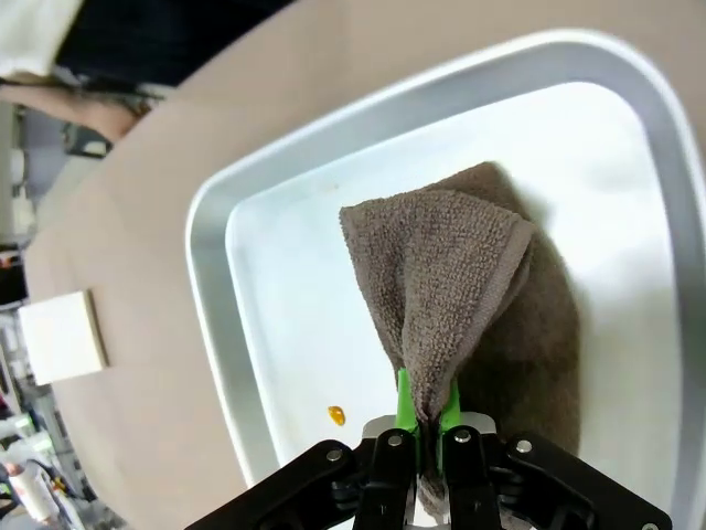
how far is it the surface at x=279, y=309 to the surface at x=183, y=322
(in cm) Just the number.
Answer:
11.8
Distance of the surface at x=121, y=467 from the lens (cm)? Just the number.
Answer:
51.1
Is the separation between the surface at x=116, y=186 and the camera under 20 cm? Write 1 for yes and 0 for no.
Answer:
0
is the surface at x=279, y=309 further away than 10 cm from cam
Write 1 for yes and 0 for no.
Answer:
1
